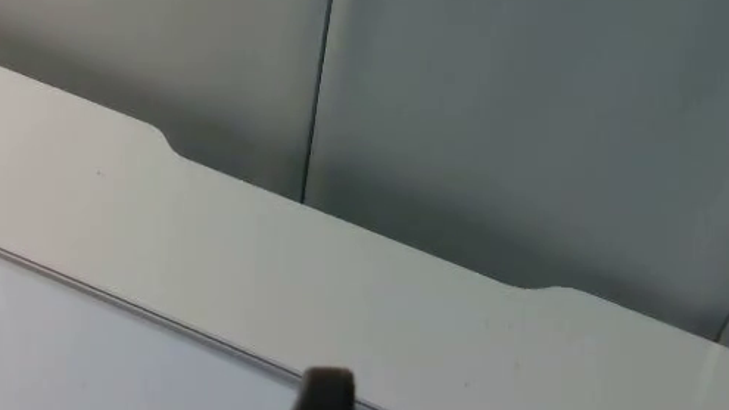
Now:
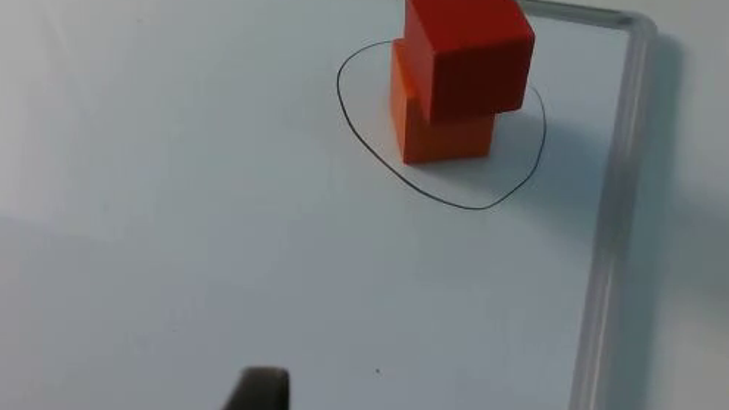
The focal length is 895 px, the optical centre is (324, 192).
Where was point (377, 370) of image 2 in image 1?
out of view
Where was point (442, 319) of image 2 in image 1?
out of view
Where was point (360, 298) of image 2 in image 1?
out of view
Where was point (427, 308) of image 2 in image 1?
out of view
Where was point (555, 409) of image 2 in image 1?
out of view
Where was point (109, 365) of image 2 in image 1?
out of view
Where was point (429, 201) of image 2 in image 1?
out of view
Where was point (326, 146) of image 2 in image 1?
out of view
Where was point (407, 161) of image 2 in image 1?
out of view
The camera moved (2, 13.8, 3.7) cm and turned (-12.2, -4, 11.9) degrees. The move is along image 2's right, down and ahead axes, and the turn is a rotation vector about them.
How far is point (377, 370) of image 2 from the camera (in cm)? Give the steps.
Match in image 1: out of view, so can't triangulate
Estimated depth ≈ 42.0 cm
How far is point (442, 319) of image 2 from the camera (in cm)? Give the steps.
Match in image 1: out of view, so can't triangulate
Estimated depth ≈ 43.6 cm
